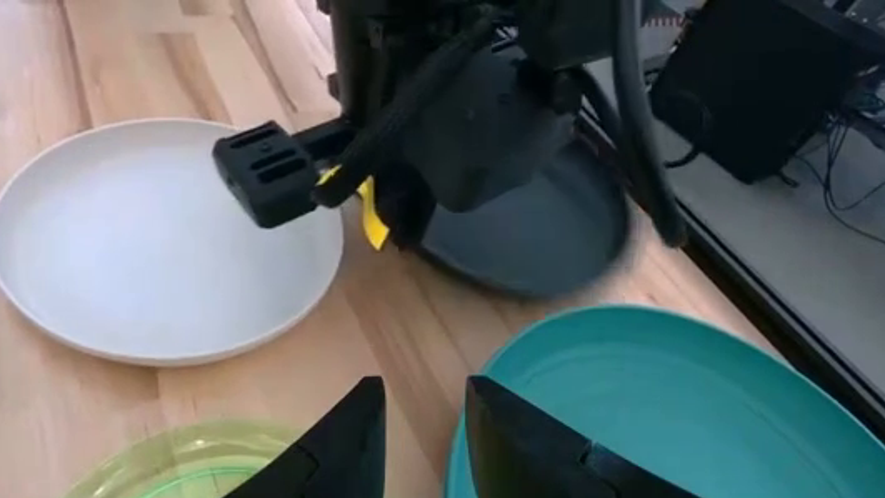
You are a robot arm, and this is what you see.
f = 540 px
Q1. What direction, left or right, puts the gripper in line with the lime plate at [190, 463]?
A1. left

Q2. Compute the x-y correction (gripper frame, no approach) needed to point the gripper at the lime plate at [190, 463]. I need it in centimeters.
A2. left 9.6; down 9.7

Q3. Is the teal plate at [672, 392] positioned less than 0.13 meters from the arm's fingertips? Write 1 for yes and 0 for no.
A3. 0

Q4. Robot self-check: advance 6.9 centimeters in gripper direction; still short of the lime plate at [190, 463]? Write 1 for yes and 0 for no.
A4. 1

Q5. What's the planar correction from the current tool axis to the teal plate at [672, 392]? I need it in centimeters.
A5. right 15.6; down 10.0

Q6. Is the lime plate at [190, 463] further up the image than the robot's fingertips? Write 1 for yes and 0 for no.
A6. 0

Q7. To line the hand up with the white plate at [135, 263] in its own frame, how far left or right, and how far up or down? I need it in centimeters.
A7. left 14.8; down 3.1

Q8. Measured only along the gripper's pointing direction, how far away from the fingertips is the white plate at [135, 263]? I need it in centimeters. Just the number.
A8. 19.5

